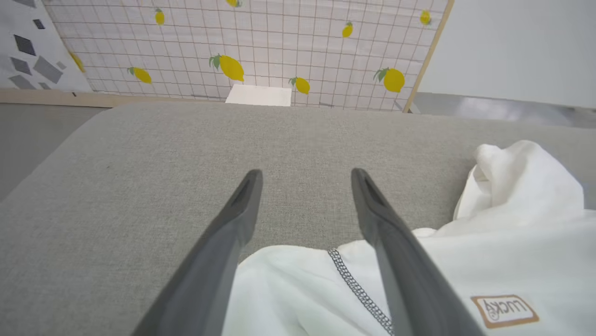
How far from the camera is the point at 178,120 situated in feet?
1.040

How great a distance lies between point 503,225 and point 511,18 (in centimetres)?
106.5

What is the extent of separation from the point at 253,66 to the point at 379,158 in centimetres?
65.6

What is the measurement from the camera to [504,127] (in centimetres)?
36.3

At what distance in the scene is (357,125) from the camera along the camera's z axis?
1.076ft

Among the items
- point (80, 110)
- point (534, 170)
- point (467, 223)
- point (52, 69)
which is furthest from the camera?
point (80, 110)

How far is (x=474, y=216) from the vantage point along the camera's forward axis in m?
0.203

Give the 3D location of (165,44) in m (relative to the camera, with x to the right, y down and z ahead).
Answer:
(-0.435, -0.378, 0.730)

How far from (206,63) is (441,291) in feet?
2.898

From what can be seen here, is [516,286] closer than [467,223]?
Yes

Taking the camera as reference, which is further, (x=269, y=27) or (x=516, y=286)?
(x=269, y=27)

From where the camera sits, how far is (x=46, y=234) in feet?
0.620

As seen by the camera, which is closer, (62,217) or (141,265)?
(141,265)

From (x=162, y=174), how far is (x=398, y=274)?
24.6 centimetres

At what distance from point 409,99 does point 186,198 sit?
0.889 metres

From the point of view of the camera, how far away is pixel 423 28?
69.7 cm

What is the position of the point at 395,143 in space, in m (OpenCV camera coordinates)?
(0.127, -0.022, 0.299)

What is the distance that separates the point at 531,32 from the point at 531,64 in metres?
0.153

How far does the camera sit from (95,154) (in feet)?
0.861

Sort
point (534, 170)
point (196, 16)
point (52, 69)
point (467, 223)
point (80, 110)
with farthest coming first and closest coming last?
point (80, 110) → point (52, 69) → point (196, 16) → point (534, 170) → point (467, 223)

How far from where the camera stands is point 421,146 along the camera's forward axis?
299mm

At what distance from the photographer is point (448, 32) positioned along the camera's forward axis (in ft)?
2.796

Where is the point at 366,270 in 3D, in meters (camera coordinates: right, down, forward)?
(0.048, 0.078, 0.159)
